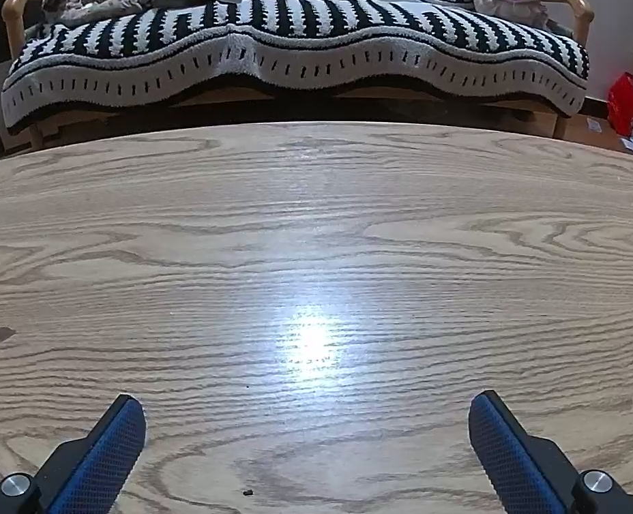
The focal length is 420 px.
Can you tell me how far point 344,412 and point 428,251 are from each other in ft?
0.47

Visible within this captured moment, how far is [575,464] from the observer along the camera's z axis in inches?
6.84

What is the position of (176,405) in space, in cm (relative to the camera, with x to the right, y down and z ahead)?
(-7.2, 7.6, 19.7)

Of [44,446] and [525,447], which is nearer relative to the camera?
[525,447]

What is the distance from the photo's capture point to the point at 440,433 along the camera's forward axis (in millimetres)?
192

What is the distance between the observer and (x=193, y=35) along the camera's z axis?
0.81 m

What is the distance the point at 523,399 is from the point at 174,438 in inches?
7.44

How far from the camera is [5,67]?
1.07 meters

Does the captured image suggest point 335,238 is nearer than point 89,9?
Yes

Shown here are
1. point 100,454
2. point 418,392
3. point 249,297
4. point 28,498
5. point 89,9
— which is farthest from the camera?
point 89,9

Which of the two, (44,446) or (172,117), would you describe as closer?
(44,446)

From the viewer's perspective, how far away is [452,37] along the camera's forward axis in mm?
901

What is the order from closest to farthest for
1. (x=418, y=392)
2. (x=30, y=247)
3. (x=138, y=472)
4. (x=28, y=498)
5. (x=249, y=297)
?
(x=28, y=498) < (x=138, y=472) < (x=418, y=392) < (x=249, y=297) < (x=30, y=247)

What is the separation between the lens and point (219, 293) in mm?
256

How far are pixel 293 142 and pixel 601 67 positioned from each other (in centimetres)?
225.0

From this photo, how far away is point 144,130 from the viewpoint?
0.93 meters

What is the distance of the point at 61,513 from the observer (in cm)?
5.8

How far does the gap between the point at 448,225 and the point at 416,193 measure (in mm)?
47

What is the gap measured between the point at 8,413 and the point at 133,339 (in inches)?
3.63

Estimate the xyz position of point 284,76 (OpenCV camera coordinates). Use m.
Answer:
(-0.070, -0.416, 0.895)

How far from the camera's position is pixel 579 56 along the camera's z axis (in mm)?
957

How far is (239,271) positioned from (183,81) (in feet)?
2.50

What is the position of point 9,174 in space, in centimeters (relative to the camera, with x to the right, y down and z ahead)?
(-34.1, -9.8, 37.0)
